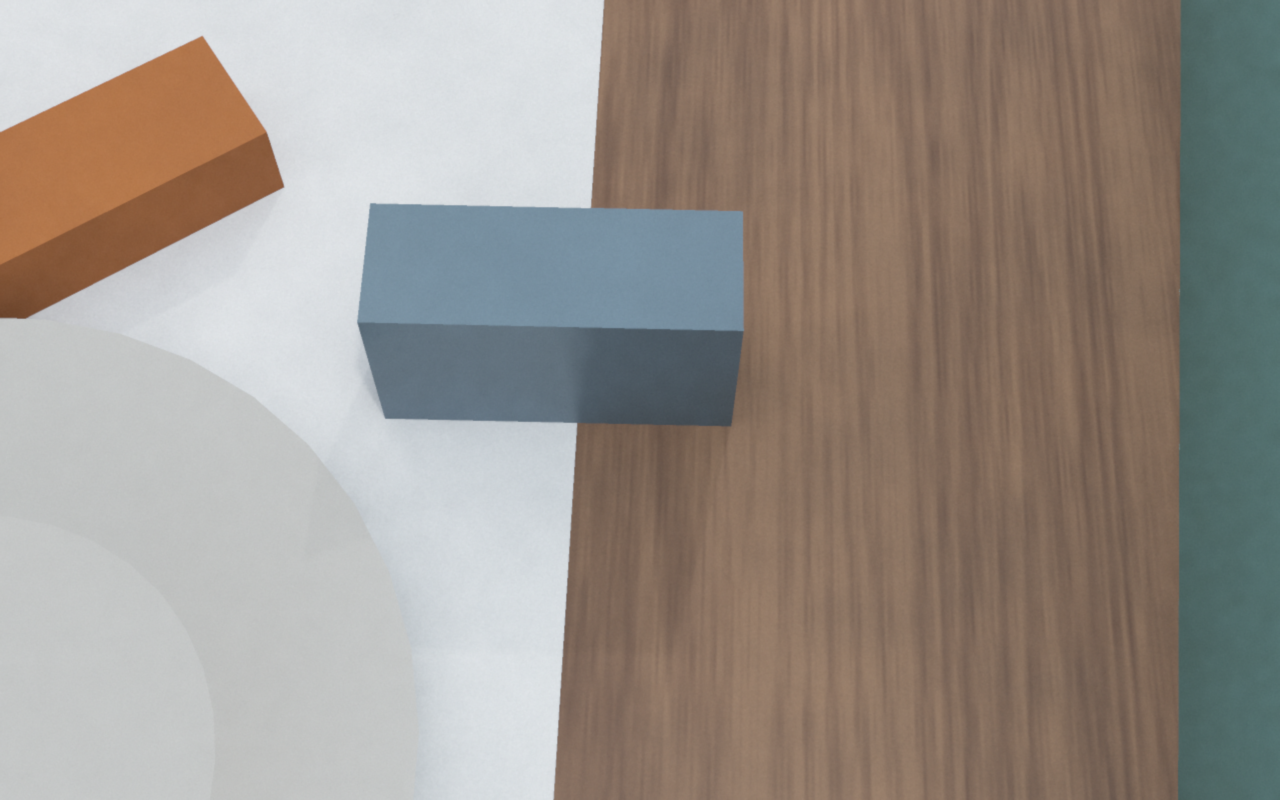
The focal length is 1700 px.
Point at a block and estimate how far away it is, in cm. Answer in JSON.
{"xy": [553, 313], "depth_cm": 38.3}
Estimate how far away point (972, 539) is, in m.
0.41
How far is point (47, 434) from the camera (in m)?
0.41
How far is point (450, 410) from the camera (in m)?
0.42
